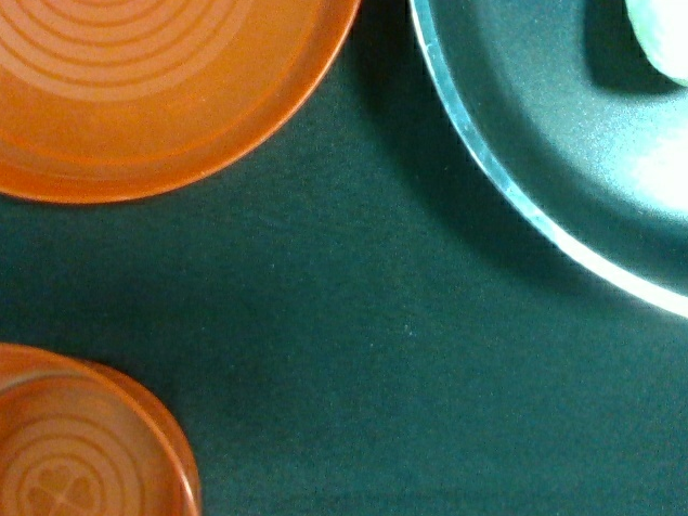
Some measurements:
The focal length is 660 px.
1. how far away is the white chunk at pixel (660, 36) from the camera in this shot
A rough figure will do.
~20 cm
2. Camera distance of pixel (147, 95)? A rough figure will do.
~23 cm
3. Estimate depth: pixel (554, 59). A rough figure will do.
~23 cm
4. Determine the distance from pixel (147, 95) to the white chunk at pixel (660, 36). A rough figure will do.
~16 cm
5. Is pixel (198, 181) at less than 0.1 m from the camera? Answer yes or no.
No
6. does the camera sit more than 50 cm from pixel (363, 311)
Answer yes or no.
No
